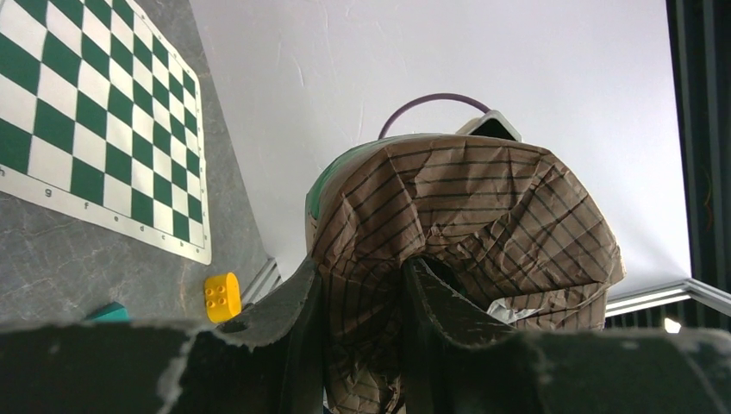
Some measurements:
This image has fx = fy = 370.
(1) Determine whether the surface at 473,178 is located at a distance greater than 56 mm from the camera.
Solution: Yes
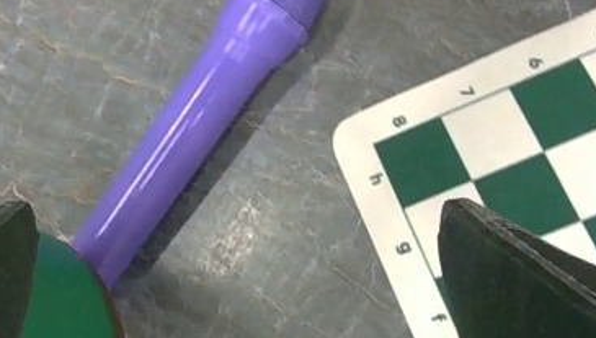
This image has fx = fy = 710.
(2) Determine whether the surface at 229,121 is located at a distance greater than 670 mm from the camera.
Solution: No
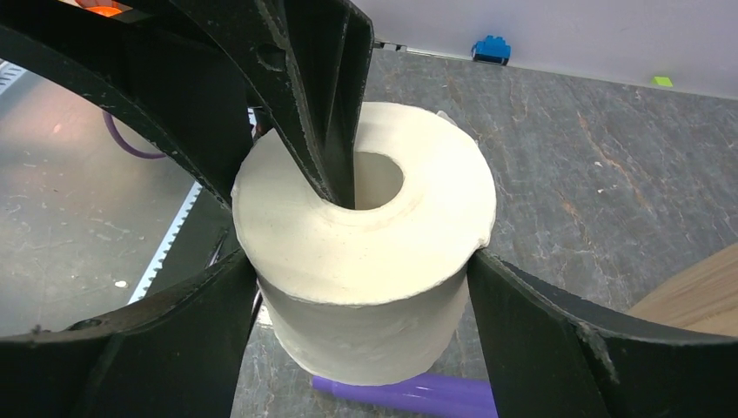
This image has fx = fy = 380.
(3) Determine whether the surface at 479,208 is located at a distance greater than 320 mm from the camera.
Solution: No
